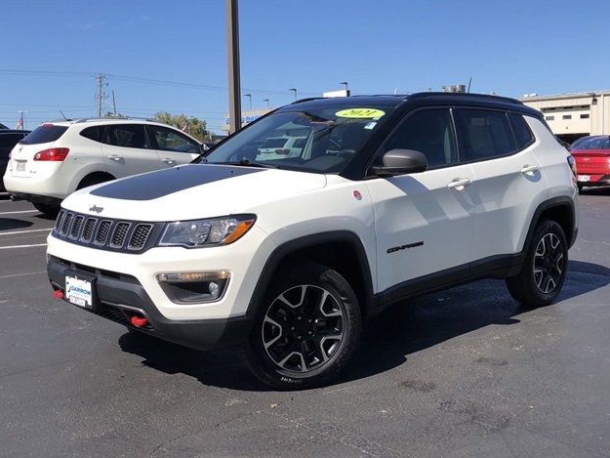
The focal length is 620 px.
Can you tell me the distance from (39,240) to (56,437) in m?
6.42

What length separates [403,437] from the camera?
10.6 feet

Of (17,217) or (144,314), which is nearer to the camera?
(144,314)

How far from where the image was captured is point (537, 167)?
5.37 m

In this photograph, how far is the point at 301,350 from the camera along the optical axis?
12.5ft

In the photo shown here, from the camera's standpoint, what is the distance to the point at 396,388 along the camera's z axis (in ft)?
12.7

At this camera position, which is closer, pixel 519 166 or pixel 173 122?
pixel 519 166

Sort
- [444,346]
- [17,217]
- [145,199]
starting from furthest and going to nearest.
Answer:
1. [17,217]
2. [444,346]
3. [145,199]

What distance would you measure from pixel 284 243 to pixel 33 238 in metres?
6.91

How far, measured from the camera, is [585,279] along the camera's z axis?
265 inches

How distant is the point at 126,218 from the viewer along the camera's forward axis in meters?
3.54

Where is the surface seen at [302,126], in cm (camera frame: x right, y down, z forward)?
(-2, -76, 465)

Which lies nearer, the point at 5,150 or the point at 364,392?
the point at 364,392

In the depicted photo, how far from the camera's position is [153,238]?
3.39m

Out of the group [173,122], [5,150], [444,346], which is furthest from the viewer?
[173,122]

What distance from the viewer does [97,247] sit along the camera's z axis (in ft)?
12.0

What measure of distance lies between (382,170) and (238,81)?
9158 millimetres

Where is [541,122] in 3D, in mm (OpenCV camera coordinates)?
(2198, -990, 5800)

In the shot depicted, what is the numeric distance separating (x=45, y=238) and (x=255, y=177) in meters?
6.42

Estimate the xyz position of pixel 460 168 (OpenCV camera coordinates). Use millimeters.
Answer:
(1172, -457, 4710)

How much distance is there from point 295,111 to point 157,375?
7.55 feet

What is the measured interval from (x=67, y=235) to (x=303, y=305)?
157 centimetres

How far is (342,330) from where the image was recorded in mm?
3900
